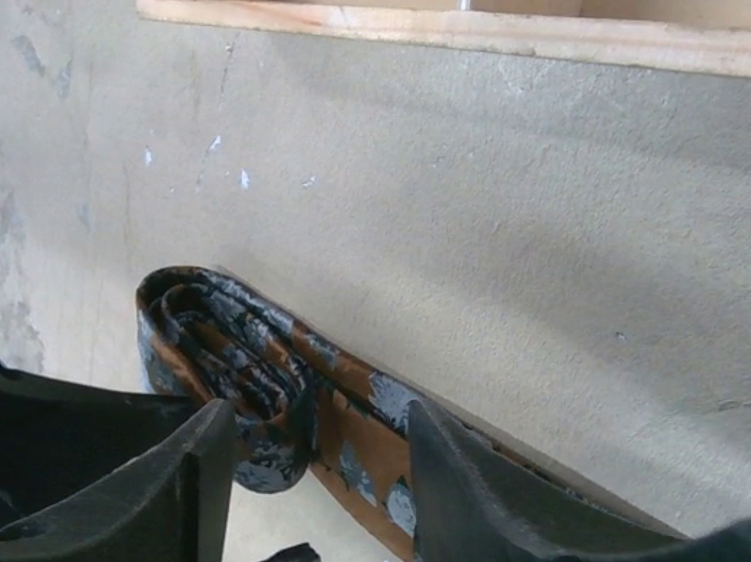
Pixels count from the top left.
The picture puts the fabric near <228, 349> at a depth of 0.25 m.
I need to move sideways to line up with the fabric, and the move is 0.04 m to the left.
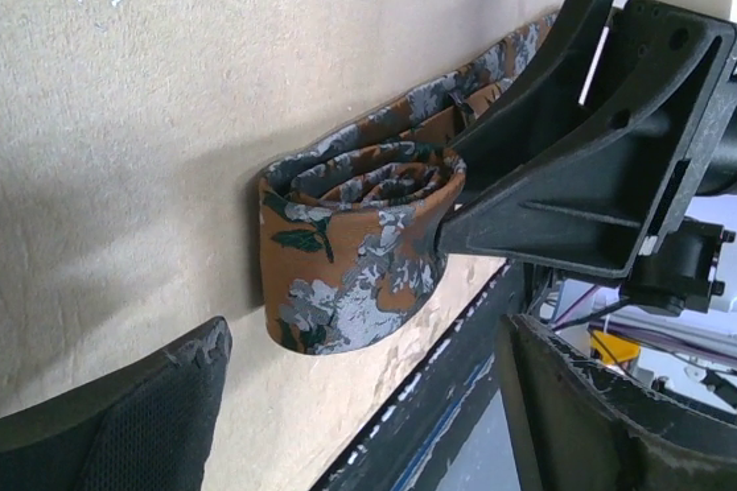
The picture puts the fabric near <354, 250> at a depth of 0.17 m.
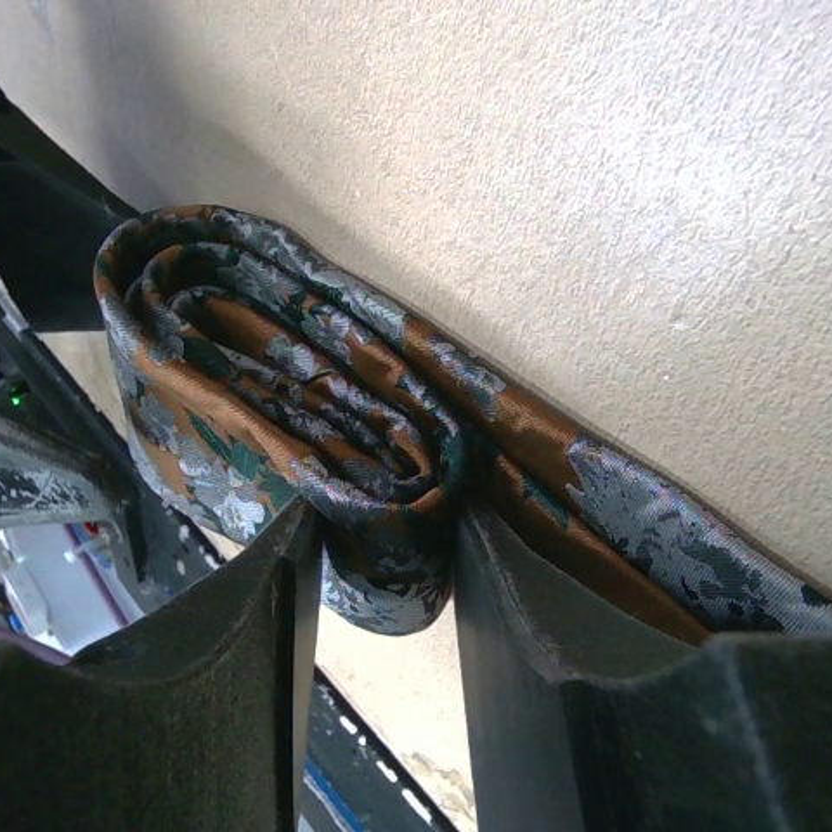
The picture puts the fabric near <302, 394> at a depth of 0.15 m.
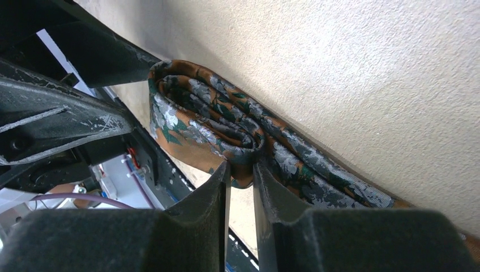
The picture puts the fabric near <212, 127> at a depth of 0.15 m.
